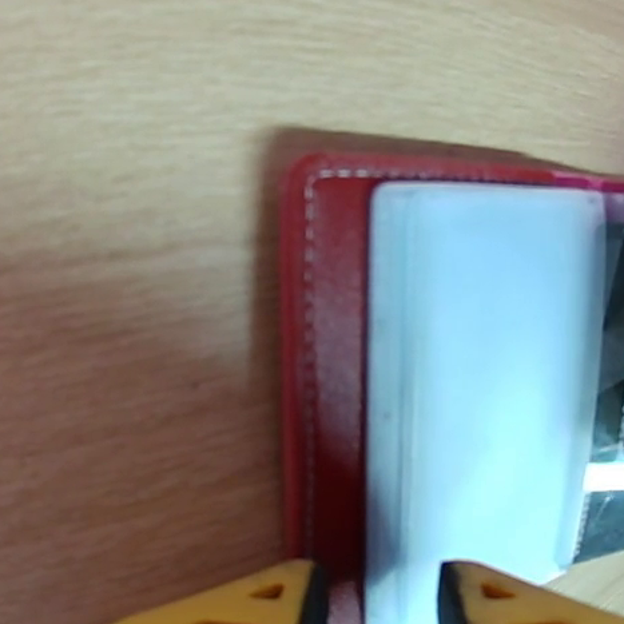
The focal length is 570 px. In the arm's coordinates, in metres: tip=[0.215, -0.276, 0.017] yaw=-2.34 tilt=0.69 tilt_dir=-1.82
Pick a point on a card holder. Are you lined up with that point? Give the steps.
Card holder: at (326, 190)
Spot straight below the gripper: (368, 569)
Gap right in the image ~ -0.007 m
Gap up in the image ~ 0.066 m
Image right, in the arm's axes = (cos(yaw), sin(yaw)) = (cos(-2.34), sin(-2.34)) = (-0.696, -0.718)
Image up, in the arm's axes = (-sin(yaw), cos(yaw)) = (0.718, -0.696)
Move = gap right * image right + gap up * image up = -0.007 * (-0.696, -0.718) + 0.066 * (0.718, -0.696) = (0.052, -0.041) m
New position = tip + move = (0.215, -0.276) + (0.052, -0.041) = (0.267, -0.317) m
Length of the move = sqrt(0.052**2 + (-0.041)**2) = 0.066 m
Lined up (within 0.02 m)? 0.066 >= 0.02, so no
